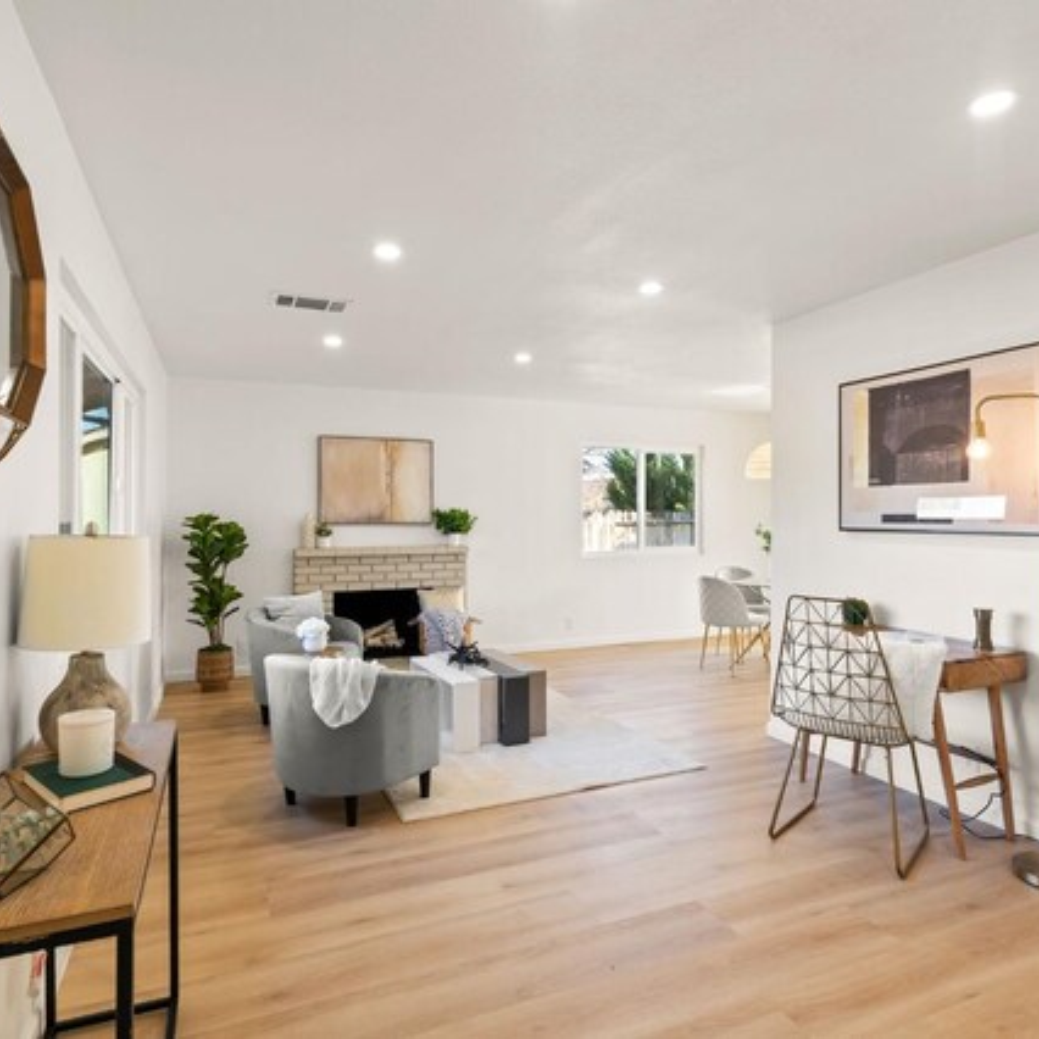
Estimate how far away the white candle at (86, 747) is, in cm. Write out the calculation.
Edges: (86, 709), (86, 778)
True span ≈ 14.1 cm
Span in pixels = 778 - 709 = 69 px
Focal length ≈ 750 px
Depth = focal length · true span / span in pixels = 750 · 14.1 / 69 = 153.3 cm
